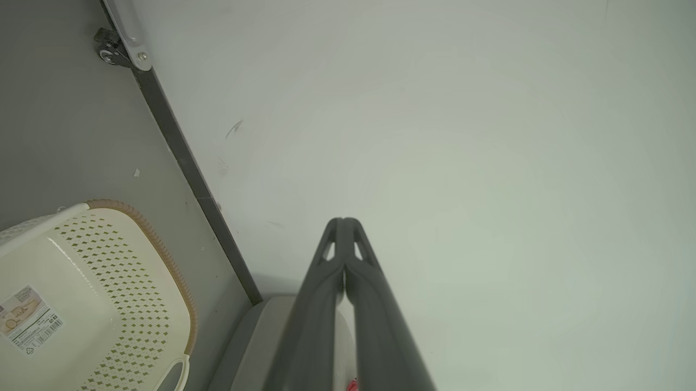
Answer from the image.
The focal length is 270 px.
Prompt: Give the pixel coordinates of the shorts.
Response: I can't tell, because I don't see any shorts.

